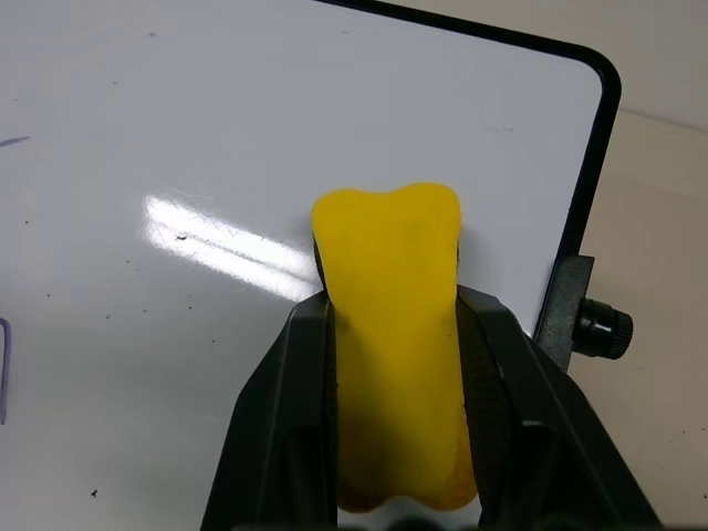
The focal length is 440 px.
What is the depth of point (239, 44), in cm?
14.6
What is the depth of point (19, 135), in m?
0.144
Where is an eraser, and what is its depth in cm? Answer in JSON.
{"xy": [391, 332], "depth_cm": 9.3}
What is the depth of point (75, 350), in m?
0.124
